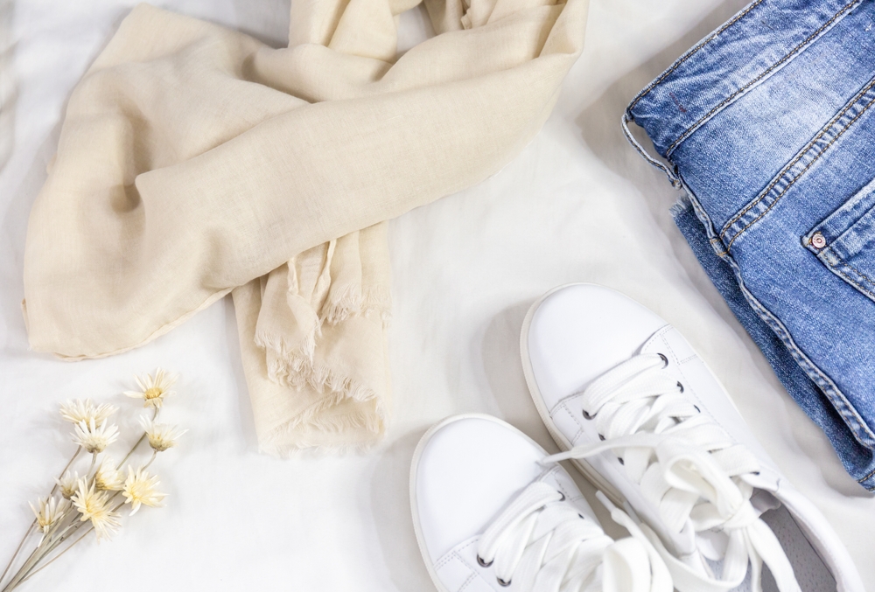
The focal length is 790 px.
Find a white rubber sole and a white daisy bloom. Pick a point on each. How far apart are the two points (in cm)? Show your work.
White rubber sole: pixel (544, 411), depth ~ 46.8 cm
White daisy bloom: pixel (86, 411), depth ~ 43.5 cm
Difference across the image ~ 25.8 cm
Depth difference = 46.8 - 43.5 = 3.3 cm
Straight-line distance = sqrt(difference across the image**2 + depth difference**2) = sqrt(25.8**2 + 3.3**2) = 26.0 cm
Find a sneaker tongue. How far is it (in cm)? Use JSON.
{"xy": [721, 539], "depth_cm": 42.2}
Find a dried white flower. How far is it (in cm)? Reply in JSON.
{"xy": [95, 510], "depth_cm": 41.1}
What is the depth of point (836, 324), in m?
0.433
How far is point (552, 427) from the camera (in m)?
0.468
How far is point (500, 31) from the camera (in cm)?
47.1
